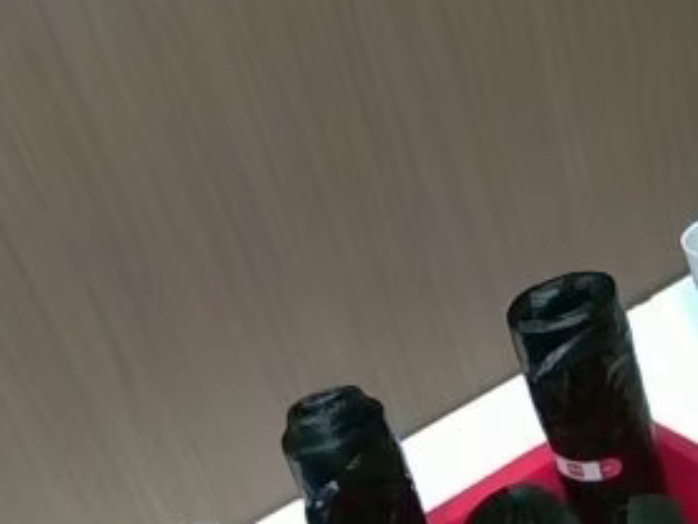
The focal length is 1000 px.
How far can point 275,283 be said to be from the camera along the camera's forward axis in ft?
1.929

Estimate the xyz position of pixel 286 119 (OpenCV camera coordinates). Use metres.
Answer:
(-0.036, -0.082, 0.569)

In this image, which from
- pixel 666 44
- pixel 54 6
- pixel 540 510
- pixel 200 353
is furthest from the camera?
pixel 666 44

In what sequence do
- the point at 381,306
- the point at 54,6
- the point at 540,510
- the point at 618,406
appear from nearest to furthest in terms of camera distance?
1. the point at 540,510
2. the point at 618,406
3. the point at 54,6
4. the point at 381,306

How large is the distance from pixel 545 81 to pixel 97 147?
28.9 centimetres

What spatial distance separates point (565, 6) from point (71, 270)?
34.9cm

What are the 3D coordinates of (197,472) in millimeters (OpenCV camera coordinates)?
(-88, 123, 592)

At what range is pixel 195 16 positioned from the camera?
1.753 feet

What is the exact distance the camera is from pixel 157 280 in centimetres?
55.7

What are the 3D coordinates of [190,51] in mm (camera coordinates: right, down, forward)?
(-86, -114, 537)

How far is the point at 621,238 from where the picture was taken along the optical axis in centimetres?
69.4

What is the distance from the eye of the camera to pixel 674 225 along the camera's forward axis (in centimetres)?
71.5

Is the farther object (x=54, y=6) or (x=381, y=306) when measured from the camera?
(x=381, y=306)

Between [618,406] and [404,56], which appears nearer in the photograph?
[618,406]

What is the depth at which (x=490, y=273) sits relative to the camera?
65.2 cm

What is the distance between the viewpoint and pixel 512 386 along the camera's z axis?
67.1 cm

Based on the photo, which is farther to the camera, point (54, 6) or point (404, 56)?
point (404, 56)

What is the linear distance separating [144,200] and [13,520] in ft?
0.617

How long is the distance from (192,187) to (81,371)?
117 mm

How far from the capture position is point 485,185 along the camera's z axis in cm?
63.7

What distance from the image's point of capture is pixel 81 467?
0.562 meters

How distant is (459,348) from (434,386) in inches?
1.17

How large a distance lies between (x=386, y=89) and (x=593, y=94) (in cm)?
15.7
